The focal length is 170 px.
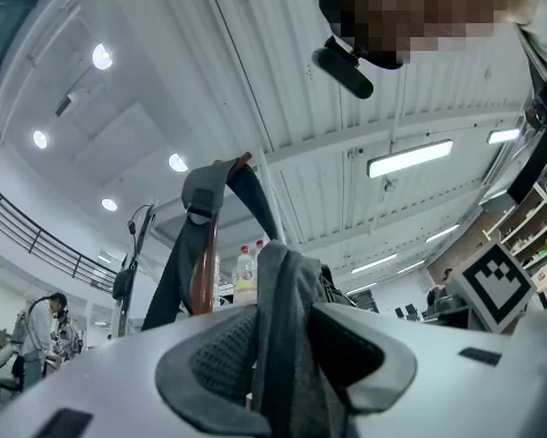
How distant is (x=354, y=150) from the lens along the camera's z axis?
171.0 centimetres

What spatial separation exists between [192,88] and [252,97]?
448 millimetres

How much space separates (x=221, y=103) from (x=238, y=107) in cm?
12.8

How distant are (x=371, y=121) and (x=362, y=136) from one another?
0.27m

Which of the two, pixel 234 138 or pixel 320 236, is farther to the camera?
pixel 320 236

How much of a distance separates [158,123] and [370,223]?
10.585 ft

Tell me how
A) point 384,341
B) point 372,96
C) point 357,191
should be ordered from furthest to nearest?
point 357,191 > point 372,96 > point 384,341

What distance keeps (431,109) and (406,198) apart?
5.045 feet

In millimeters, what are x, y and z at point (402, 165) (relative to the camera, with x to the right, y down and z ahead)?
(1305, -563, 1484)

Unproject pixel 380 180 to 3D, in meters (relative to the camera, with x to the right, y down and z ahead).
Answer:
(1.458, -0.544, 2.124)

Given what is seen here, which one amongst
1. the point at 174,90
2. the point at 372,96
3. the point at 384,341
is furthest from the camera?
the point at 372,96

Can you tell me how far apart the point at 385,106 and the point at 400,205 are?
1919mm

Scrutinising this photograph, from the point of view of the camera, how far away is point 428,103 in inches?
50.41

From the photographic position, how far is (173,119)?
98.7 centimetres

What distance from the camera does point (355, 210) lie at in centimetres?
257.5

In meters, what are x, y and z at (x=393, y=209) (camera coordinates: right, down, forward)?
(2.079, -0.185, 2.657)

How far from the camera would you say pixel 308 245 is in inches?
121.18

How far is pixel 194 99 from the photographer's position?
44.28 inches

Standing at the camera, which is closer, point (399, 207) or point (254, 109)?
point (254, 109)

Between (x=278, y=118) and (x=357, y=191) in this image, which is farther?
(x=357, y=191)

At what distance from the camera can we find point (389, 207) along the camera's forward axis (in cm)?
262.6

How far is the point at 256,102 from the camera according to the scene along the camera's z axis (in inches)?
49.08

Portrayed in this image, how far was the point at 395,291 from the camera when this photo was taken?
442.3cm
